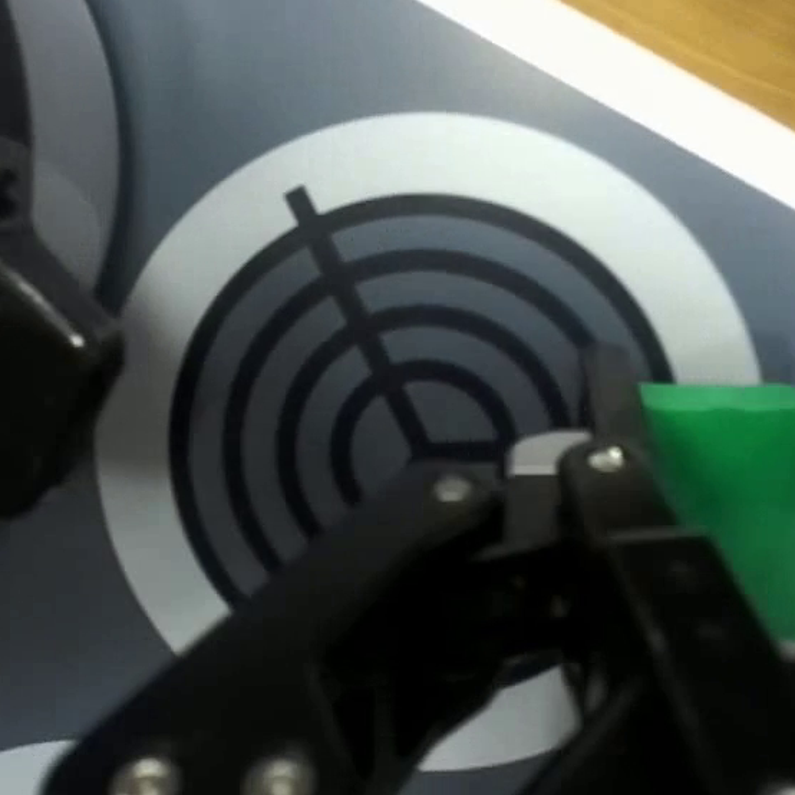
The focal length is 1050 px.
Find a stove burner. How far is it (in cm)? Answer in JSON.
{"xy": [426, 325], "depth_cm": 18.4}
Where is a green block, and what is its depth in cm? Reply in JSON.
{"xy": [732, 432], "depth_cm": 16.0}
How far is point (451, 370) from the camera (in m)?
0.185
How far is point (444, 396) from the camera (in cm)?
18.6
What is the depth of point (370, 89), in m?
0.179
